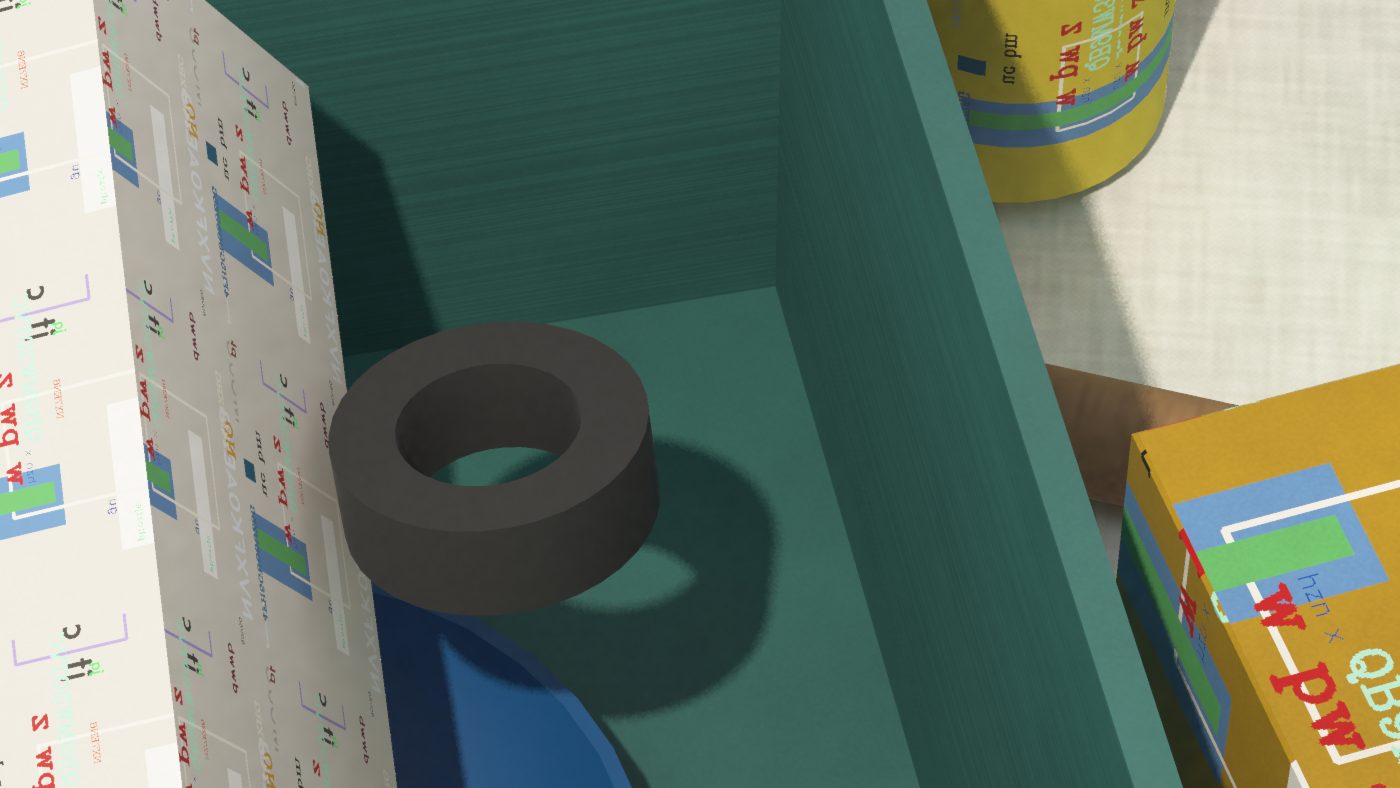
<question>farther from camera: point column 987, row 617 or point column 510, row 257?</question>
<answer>point column 510, row 257</answer>
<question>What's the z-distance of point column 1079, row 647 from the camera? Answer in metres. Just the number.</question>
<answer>0.835</answer>
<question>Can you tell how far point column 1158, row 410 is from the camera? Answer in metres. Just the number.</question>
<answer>1.040</answer>
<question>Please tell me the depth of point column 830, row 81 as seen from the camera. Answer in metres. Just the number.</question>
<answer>0.980</answer>
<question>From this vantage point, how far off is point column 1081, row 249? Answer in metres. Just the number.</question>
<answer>1.099</answer>
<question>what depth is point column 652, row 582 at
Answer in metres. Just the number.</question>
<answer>1.042</answer>
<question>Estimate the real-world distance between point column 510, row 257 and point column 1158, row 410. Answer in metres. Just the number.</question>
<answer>0.134</answer>
